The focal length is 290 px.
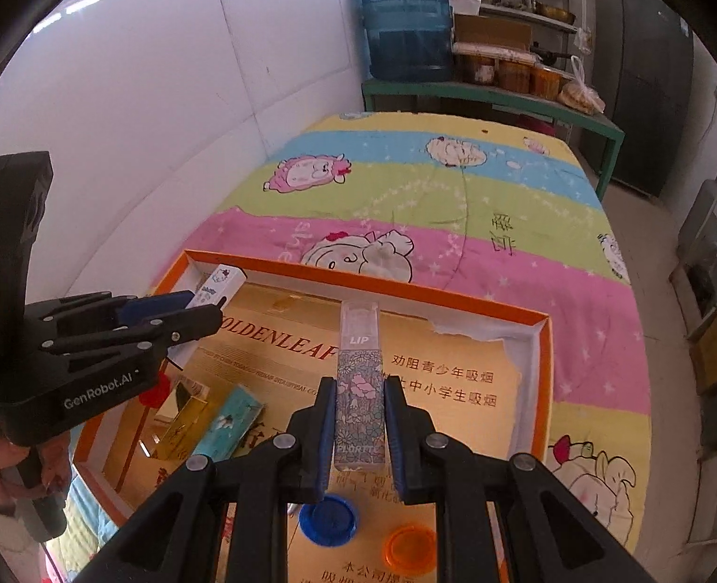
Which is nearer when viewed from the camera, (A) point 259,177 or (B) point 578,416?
(B) point 578,416

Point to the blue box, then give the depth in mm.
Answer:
(229,422), 148 mm

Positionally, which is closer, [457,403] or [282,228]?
[457,403]

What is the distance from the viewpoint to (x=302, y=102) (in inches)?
19.11

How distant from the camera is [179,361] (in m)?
0.146

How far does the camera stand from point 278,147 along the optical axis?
0.459 meters

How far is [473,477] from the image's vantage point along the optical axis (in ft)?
0.191

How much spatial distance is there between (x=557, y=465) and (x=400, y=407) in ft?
0.415

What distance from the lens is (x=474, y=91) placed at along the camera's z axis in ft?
2.026

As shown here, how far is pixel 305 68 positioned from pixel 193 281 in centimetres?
49.7

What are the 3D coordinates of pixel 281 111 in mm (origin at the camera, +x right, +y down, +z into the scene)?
(-138, -326, 435)

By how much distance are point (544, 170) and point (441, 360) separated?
337 mm

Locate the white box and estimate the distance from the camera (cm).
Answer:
[216,285], 17.7 cm

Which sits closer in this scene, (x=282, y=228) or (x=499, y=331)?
(x=499, y=331)

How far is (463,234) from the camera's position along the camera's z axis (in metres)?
0.248

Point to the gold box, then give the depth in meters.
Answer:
(184,423), 0.153 meters

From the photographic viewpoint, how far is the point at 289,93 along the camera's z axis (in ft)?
1.443

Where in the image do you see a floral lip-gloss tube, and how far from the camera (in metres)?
(360, 381), 0.115 metres

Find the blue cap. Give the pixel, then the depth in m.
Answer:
[328, 518], 0.116 m

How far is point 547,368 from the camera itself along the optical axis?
0.131 metres

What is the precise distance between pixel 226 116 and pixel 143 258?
22.9cm

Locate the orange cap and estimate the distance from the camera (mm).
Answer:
[409,544], 105 mm

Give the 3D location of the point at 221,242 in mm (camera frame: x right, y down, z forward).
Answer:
(-148, -54, 286)
